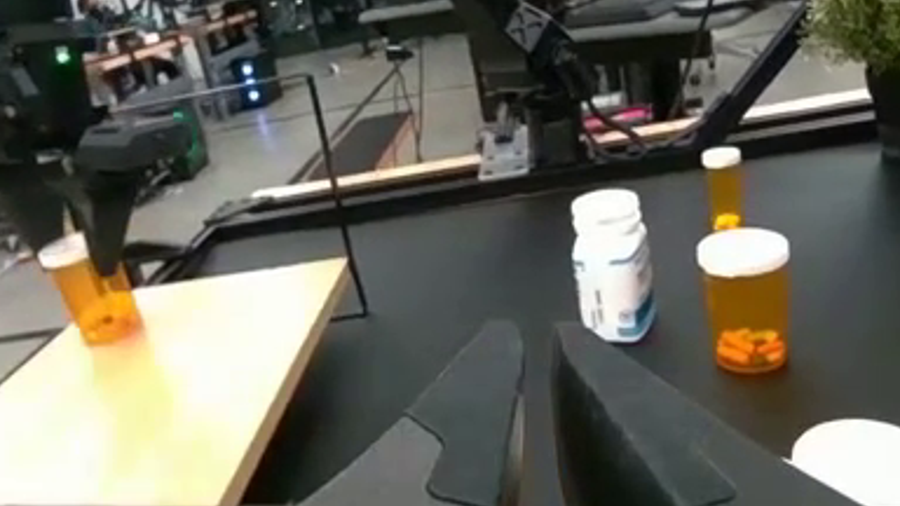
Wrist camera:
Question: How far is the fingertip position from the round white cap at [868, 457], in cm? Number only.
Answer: 15

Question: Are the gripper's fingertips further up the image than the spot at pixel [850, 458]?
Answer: yes

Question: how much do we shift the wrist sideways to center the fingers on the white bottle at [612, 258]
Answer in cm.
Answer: 8 to the right

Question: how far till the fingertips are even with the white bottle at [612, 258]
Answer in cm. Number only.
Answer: 31

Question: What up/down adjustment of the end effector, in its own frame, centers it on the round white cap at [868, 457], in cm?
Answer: 8 down

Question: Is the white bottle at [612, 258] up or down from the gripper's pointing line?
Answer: down

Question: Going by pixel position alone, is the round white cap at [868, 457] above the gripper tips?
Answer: no

